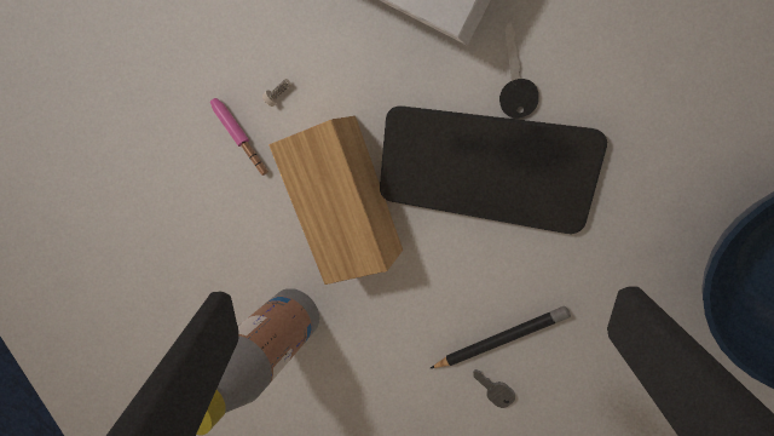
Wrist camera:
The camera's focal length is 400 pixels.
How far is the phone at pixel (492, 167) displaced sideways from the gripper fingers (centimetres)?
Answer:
right: 6.1
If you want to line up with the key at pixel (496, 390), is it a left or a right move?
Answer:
right
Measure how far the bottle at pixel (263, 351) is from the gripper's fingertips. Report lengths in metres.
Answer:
0.214
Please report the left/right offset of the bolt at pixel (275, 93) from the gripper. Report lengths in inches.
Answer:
left: 3.6
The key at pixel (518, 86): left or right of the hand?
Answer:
right
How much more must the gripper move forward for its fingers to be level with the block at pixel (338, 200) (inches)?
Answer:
6.4
